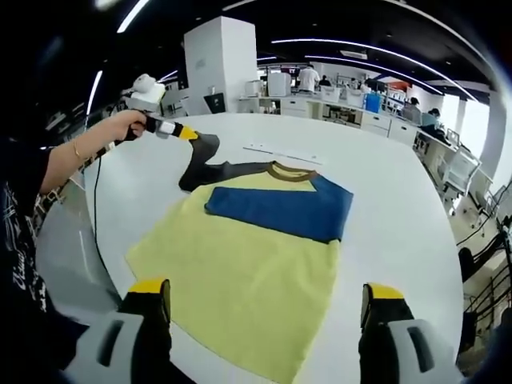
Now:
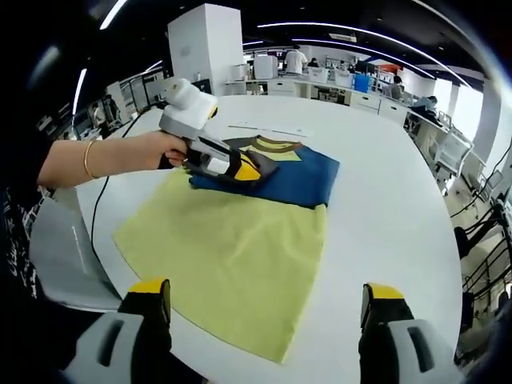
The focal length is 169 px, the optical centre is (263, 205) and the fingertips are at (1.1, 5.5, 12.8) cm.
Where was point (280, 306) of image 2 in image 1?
[291, 336]
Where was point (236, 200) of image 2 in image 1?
[251, 230]
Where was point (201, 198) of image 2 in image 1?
[215, 225]
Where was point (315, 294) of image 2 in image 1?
[325, 325]
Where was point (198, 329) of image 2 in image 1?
[210, 352]
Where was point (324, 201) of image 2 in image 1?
[338, 236]
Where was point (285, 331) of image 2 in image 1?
[295, 359]
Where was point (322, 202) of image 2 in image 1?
[335, 237]
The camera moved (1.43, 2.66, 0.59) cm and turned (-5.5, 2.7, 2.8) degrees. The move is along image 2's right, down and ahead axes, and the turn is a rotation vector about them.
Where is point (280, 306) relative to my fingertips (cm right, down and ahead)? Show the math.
Match in image 1: (291, 336)
Lens distortion: too large to triangulate
Estimated depth ≈ 17.1 cm
Right of the camera ≈ 1.9 cm
Down from the camera ≈ 11.7 cm
Offset = (right, down, depth) - fingertips = (1.9, 11.7, 17.1) - (1.1, 5.5, 12.8) = (0.8, 6.2, 4.3) cm
Would closing now pinch that exact spot? no
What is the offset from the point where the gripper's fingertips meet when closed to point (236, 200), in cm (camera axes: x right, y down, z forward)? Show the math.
Match in image 1: (251, 230)
Lens distortion: too large to triangulate
Estimated depth ≈ 29.2 cm
Right of the camera = (x - centre x) * depth / focal length = (236 - 263) * 29.2 / 169 = -4.7 cm
Down from the camera = (y - centre y) * depth / focal length = (200 - 205) * 29.2 / 169 = -0.9 cm
Offset = (right, down, depth) - fingertips = (-4.7, -0.9, 29.2) - (1.1, 5.5, 12.8) = (-5.8, -6.4, 16.4) cm
Would closing now pinch that exact spot? no
